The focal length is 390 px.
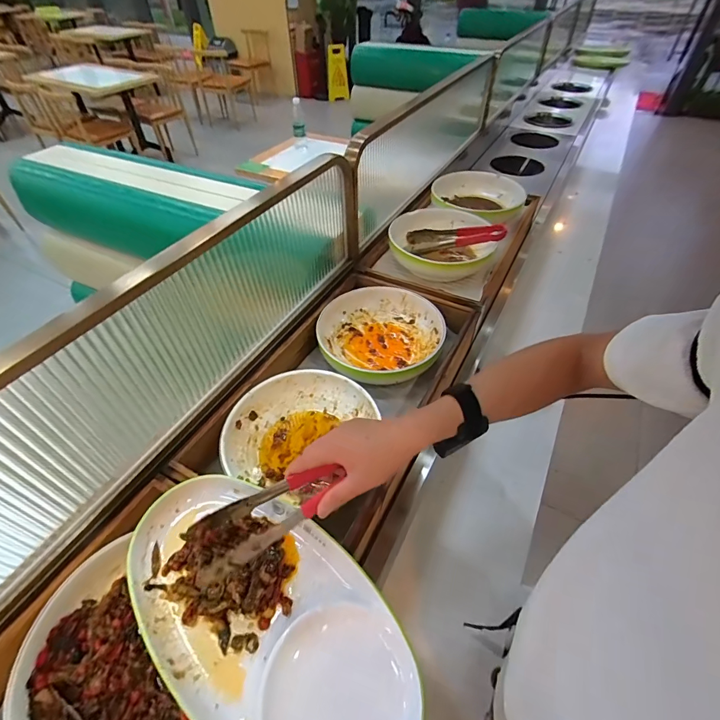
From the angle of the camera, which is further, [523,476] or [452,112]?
[452,112]

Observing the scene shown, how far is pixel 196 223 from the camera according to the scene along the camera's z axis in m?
0.97

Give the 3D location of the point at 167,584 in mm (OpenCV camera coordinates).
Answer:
(-221, 258, 445)

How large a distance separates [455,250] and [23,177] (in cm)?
128.4

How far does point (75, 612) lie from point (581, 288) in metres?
1.39

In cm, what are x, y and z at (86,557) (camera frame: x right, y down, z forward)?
(-34.1, 24.6, 48.3)

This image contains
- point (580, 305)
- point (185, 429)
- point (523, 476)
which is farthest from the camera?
point (580, 305)

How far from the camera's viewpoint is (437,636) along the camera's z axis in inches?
22.69

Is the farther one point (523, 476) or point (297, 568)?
point (523, 476)

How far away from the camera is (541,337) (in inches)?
50.58

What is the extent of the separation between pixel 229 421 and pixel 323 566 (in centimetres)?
27.5

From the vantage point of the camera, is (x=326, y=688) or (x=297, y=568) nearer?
(x=326, y=688)

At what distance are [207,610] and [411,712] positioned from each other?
0.737ft

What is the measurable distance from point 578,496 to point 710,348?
1.45m

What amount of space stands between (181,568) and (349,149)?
2.515 feet

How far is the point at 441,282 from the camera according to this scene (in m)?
0.88

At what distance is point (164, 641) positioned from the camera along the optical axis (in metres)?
0.40

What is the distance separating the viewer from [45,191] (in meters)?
1.13

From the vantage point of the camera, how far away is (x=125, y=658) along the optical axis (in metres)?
0.43

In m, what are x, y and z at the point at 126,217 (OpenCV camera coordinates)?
(-0.640, -0.391, 1.060)

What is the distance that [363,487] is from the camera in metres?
0.42

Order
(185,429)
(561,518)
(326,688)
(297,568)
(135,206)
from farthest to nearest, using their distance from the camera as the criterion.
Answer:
(561,518), (135,206), (185,429), (297,568), (326,688)

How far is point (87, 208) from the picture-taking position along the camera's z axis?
1094mm
